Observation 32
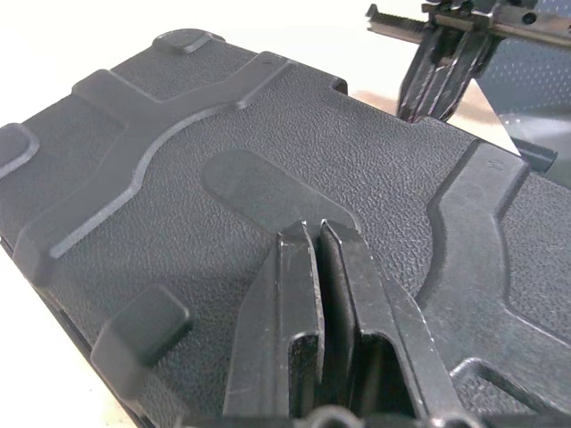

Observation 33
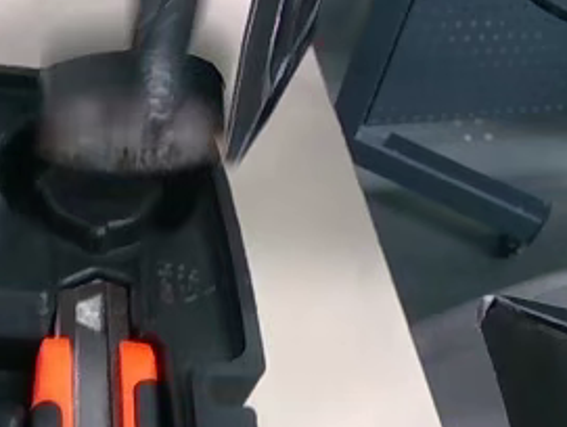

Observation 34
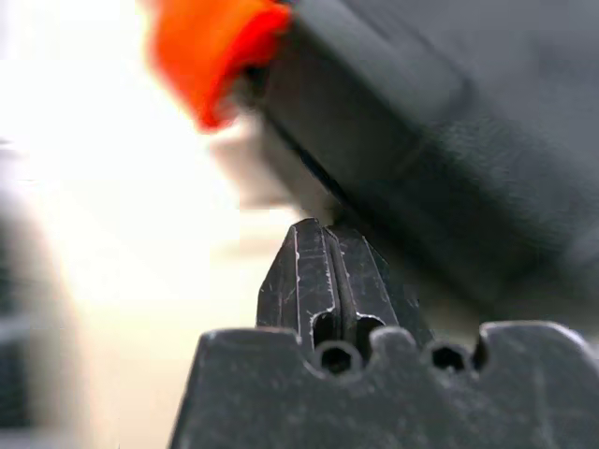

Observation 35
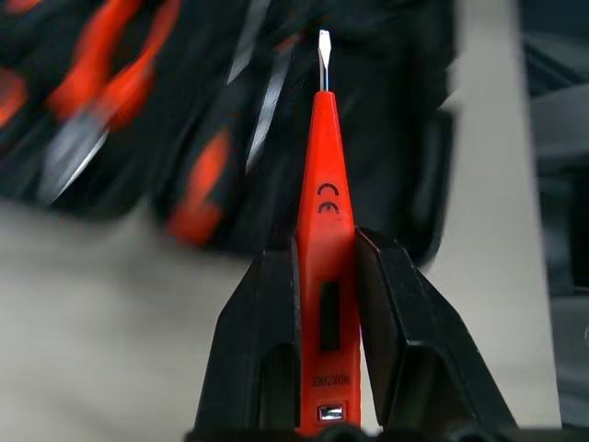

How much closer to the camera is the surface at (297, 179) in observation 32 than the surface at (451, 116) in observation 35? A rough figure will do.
2 inches
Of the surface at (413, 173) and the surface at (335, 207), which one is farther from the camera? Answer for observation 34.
The surface at (335, 207)
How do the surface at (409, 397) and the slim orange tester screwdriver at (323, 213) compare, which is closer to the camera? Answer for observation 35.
The surface at (409, 397)
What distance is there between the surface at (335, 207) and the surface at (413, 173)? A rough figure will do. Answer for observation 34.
~1 inch
